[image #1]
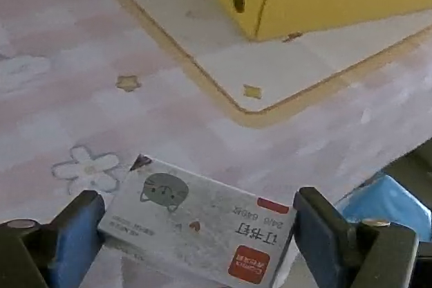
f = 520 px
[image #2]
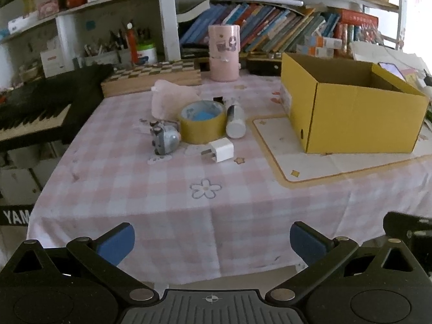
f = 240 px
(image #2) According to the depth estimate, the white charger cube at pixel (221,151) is 34.4 cm from the camera.
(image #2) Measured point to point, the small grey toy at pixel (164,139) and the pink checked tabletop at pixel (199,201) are 12.0 cm apart.
